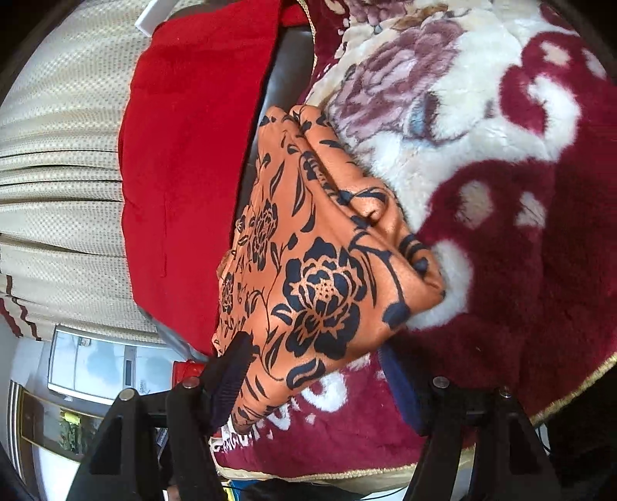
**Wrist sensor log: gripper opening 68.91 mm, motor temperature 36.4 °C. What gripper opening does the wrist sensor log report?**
The reported gripper opening is 68.91 mm.

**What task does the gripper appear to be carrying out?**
Handling or folding a cloth

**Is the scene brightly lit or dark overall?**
Bright

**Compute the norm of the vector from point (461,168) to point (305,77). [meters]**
about 0.403 m

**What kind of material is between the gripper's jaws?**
Fabric

